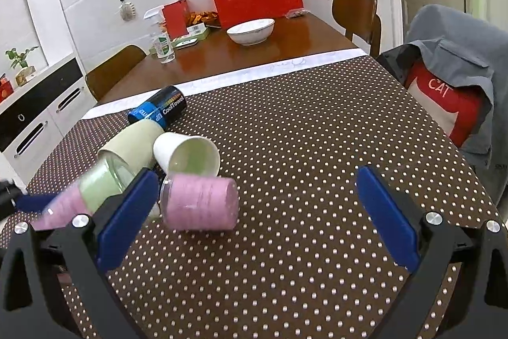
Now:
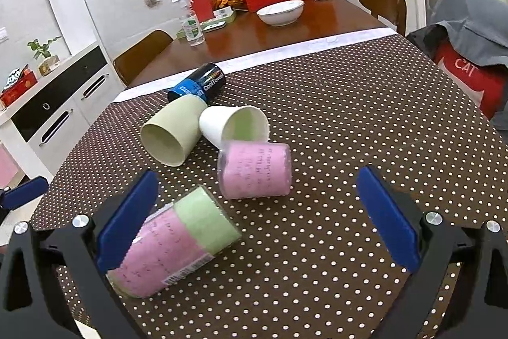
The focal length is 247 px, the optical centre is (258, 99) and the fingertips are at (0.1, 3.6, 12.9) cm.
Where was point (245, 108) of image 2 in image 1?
[194, 139]
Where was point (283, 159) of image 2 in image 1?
[225, 196]
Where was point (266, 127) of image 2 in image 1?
[217, 157]
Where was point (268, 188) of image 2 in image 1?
[210, 223]
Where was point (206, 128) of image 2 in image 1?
[159, 156]
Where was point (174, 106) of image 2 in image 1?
[129, 132]
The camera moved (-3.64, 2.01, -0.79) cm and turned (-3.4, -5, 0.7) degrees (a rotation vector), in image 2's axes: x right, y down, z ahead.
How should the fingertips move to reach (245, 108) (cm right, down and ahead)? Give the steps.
Same point in image 1: (194, 139)
Lens distortion: too large to triangulate
Depth by eye: about 30.4 cm
Right of the camera = (x - centre x) * depth / focal length = (245 - 258) * 30.4 / 247 = -1.6 cm
Down from the camera = (y - centre y) * depth / focal length = (108 - 99) * 30.4 / 247 = 1.1 cm
From the fingertips = (right, down, depth) - fingertips = (-1.6, 1.1, 30.4) - (0.1, 3.6, 12.9) = (-1.7, -2.5, 17.5) cm
Between the fingers? no
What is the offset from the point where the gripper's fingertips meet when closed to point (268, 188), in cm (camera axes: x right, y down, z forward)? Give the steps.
Same point in image 1: (210, 223)
Lens distortion: too large to triangulate
Depth by eye: about 23.5 cm
Right of the camera: about 1.0 cm
Down from the camera: about 8.9 cm
From the fingertips = (right, down, depth) - fingertips = (1.0, 8.9, 23.5) - (0.1, 3.6, 12.9) = (0.9, 5.3, 10.6) cm
Between the fingers? no
